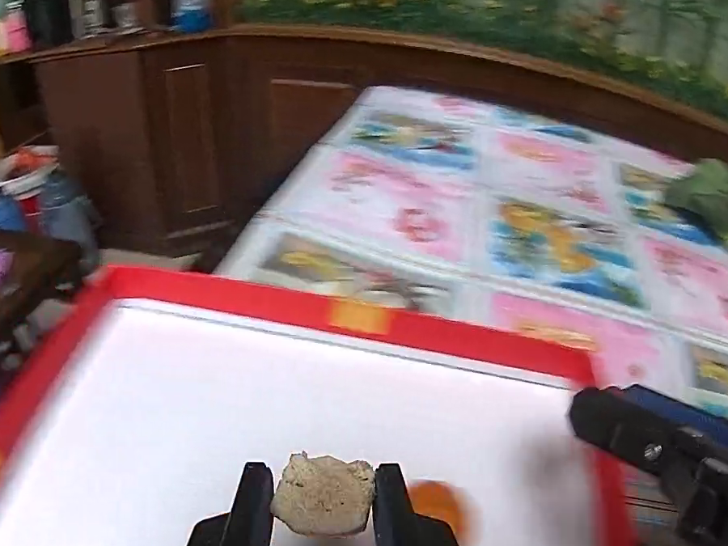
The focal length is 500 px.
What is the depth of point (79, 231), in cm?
142.7
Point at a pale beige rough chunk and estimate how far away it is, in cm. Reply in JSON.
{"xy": [325, 496], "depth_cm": 11.3}
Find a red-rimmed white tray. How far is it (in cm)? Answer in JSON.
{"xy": [172, 379], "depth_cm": 23.1}
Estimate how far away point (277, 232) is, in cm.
32.9
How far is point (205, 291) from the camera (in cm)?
25.2
